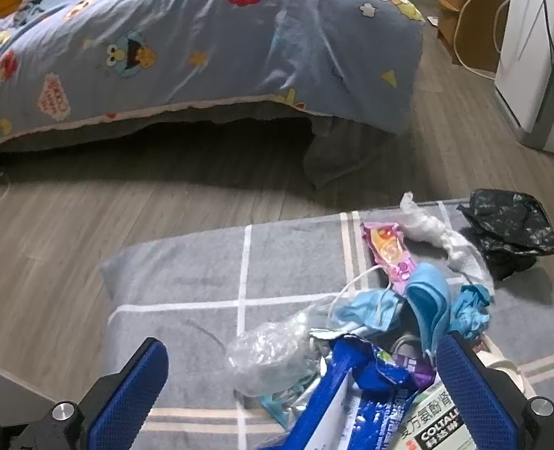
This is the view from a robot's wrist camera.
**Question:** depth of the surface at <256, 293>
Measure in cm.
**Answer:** 35.1

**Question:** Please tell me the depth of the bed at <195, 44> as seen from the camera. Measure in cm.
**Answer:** 62.9

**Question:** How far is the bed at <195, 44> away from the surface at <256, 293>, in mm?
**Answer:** 559

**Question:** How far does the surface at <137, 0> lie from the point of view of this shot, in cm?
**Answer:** 59.9

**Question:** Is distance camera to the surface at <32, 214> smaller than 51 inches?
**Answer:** yes

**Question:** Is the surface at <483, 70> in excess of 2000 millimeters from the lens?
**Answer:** no

